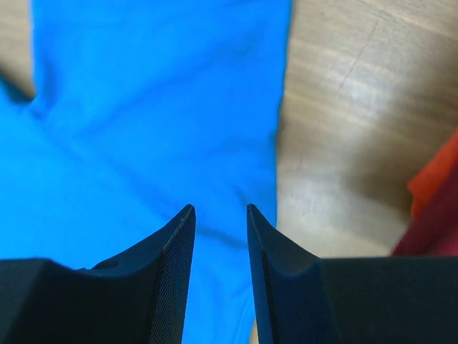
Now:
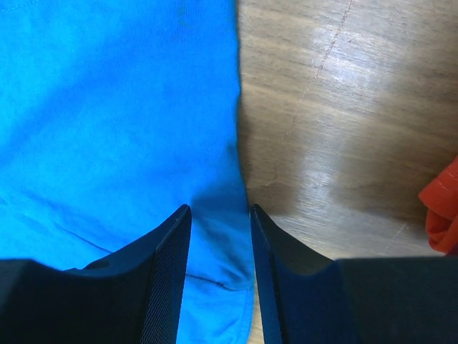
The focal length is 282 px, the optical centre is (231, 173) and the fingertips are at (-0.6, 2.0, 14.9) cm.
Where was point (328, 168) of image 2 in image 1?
[339, 159]
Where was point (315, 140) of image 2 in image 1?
[332, 138]
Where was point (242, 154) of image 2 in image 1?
[279, 141]
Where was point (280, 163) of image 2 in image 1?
[305, 152]
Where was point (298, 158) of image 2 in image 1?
[318, 150]
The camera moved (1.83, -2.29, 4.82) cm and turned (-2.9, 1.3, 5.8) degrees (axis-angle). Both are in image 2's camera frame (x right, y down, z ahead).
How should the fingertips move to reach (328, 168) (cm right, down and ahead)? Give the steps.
Same point in image 1: (339, 159)
Lens distortion: small
Without the rotation = (339, 159) rotated by (2.9, -1.3, -5.8) degrees = (330, 134)
Shift in y = 134 - 168 = -34 px
Pixels from centre = 134 - 173 = -39 px
Depth = (focal length * move down - pixels from centre * move ahead) / shift = (282 * (-2.29) - (-39) * 4.82) / (-34) = (-645.78 - (-187.98)) / (-34) = -457.8 / (-34) = 13.5 cm
Right of the camera = (x - centre x) * depth / focal length = (328 - 231) * 13.5 / 282 = 4.6 cm
Down from the camera = (y - centre y) * depth / focal length = (168 - 173) * 13.5 / 282 = -0.2 cm
Offset = (right, down, depth) - fingertips = (4.6, -0.2, 13.5) - (-0.6, 2.0, 14.9) = (5.2, -2.2, -1.4) cm
Between the fingers? no
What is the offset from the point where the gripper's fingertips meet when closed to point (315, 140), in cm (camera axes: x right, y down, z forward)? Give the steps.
Same point in image 1: (332, 138)
Lens distortion: small
Without the rotation = (332, 138) rotated by (2.9, -1.3, -5.8) degrees = (321, 114)
Shift in y = 114 - 140 = -26 px
Pixels from centre = 114 - 173 = -59 px
Depth = (focal length * move down - pixels from centre * move ahead) / shift = (282 * (-2.29) - (-59) * 4.82) / (-26) = (-645.78 - (-284.38)) / (-26) = -361.4 / (-26) = 13.9 cm
Right of the camera = (x - centre x) * depth / focal length = (315 - 231) * 13.9 / 282 = 4.1 cm
Down from the camera = (y - centre y) * depth / focal length = (140 - 173) * 13.9 / 282 = -1.6 cm
Offset = (right, down, depth) - fingertips = (4.1, -1.6, 13.9) - (-0.6, 2.0, 14.9) = (4.7, -3.6, -1.0) cm
Between the fingers? no
